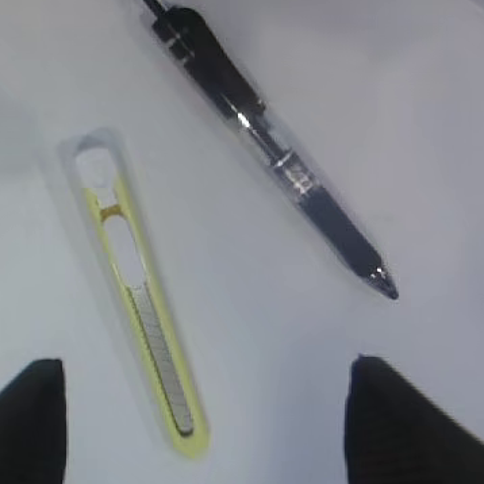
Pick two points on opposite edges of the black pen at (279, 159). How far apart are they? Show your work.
True size ~ 13.4 cm
Edges: (163, 4), (377, 290)
Size in the image = sqrt((377 - 163)**2 + (290 - 4)**2) = 357 px
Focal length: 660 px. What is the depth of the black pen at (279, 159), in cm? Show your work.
Depth = focal length * true size / size in the image = 660 * 13.4 / 357 = 24.8 cm
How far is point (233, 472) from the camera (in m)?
0.273
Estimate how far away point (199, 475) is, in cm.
27.1
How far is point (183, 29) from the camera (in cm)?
22.9
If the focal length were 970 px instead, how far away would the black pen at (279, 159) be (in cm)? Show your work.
Depth = focal length * true size / size in the image = 970 * 13.4 / 357 = 36.4 cm
